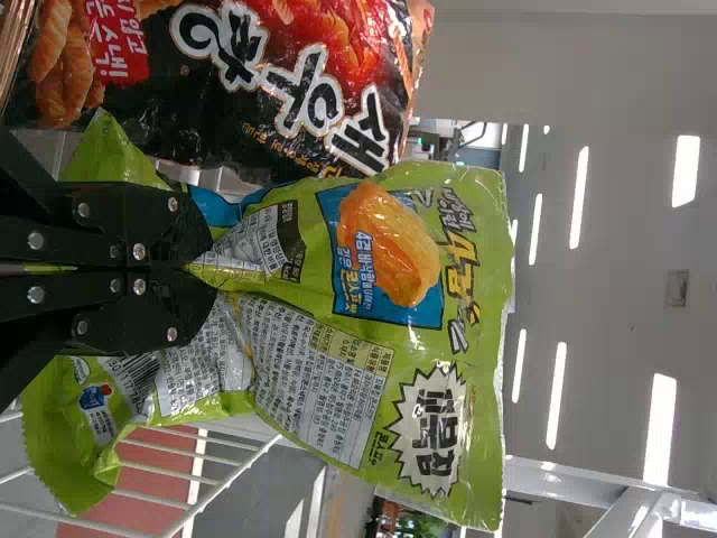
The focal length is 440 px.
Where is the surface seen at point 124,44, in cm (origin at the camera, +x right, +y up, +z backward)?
(-10.0, 9.3, -18.3)

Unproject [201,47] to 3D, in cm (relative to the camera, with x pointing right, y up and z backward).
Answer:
(-7.4, 10.1, -20.1)

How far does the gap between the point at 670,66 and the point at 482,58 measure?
581mm

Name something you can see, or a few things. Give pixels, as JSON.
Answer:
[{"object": "green bag", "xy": [370, 325]}]

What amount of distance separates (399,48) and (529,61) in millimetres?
1456

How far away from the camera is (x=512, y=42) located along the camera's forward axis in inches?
55.59

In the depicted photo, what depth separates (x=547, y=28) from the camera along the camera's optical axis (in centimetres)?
132.9

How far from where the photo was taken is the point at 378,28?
0.244 metres

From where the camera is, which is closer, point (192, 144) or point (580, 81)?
point (192, 144)

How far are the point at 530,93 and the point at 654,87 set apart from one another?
0.403 metres

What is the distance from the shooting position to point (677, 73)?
140.1 centimetres

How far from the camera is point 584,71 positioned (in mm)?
1481

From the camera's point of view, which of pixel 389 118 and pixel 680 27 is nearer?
pixel 389 118

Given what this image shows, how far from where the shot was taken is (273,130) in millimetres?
227

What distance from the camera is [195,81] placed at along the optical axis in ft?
0.681

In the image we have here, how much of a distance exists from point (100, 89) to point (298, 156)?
93mm

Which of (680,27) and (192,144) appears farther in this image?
(680,27)

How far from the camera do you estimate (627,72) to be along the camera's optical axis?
1.439 metres
